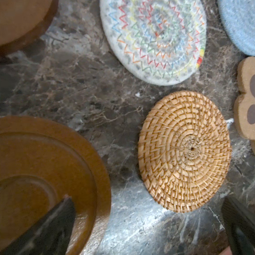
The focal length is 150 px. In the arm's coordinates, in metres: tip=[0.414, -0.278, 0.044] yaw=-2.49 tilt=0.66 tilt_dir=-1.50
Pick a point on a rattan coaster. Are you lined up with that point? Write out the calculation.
Rattan coaster: pixel (184, 149)
Going straight down, the gripper lands at: (131, 189)
Gap right in the image ≈ 0.050 m
Gap up in the image ≈ 0.029 m
Image right, in the arm's axes = (cos(yaw), sin(yaw)) = (cos(-2.49), sin(-2.49)) = (-0.795, -0.606)
Image up, in the arm's axes = (-sin(yaw), cos(yaw)) = (0.606, -0.795)
Move = gap right × image right + gap up × image up = 0.050 × (-0.795, -0.606) + 0.029 × (0.606, -0.795) = (-0.022, -0.053) m
Goal = tip + move = (0.414, -0.278) + (-0.022, -0.053) = (0.392, -0.331) m
Length of the move = √((-0.022)² + (-0.053)²) = 0.057 m
Lined up (within 0.02 m)? 0.057 ≥ 0.02, so no
